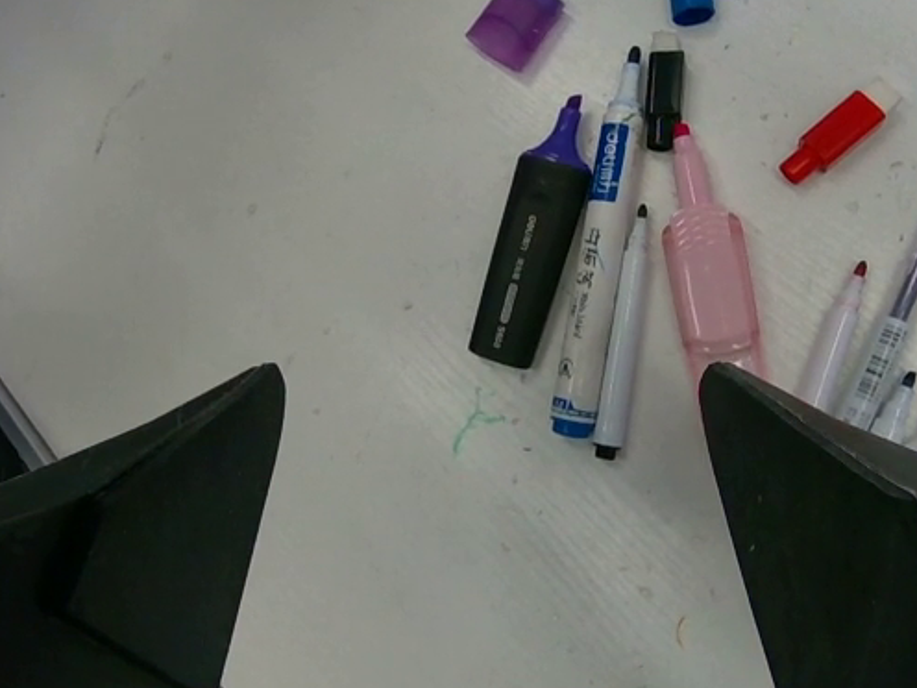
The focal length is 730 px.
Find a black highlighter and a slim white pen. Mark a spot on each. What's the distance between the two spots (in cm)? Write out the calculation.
Black highlighter: at (533, 254), depth ≈ 25.3 cm
Slim white pen: at (622, 348), depth ≈ 24.7 cm
Gap in the image plane ≈ 4.4 cm
Depth gap = 25.3 - 24.7 = 0.6 cm
Distance = √(gap in the image plane² + depth gap²) = √(4.4² + 0.6²) = 4.4 cm
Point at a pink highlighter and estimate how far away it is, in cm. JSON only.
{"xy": [707, 261], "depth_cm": 23.5}
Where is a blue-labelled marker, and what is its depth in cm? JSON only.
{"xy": [599, 270], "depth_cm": 24.6}
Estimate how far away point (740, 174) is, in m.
0.249
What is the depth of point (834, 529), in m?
0.091
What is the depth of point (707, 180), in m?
0.248
